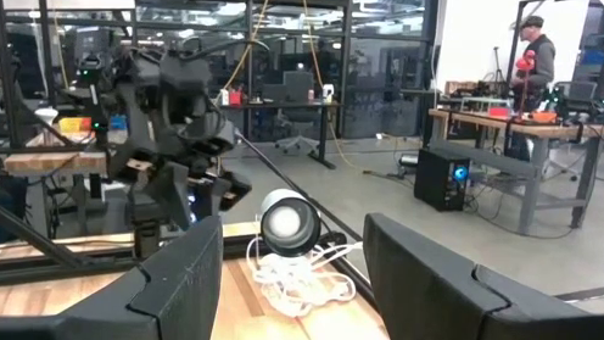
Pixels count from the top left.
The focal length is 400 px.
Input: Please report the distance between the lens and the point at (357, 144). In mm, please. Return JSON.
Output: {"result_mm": 5617}
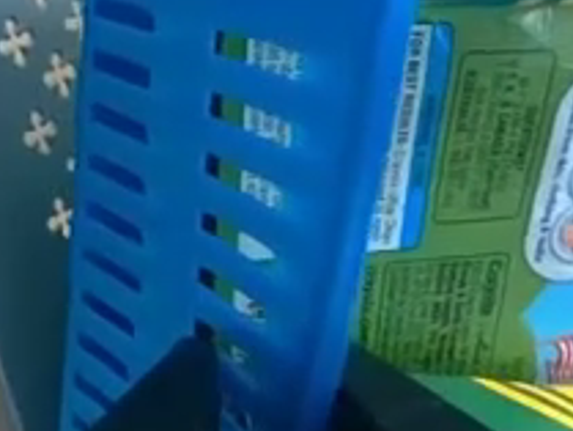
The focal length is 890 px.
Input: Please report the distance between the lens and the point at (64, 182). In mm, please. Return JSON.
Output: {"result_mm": 148}
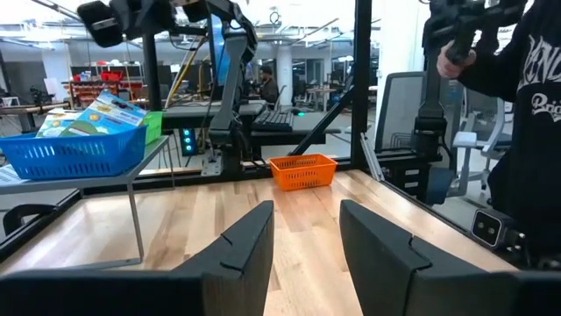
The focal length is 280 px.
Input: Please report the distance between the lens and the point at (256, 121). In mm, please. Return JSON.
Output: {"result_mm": 1103}
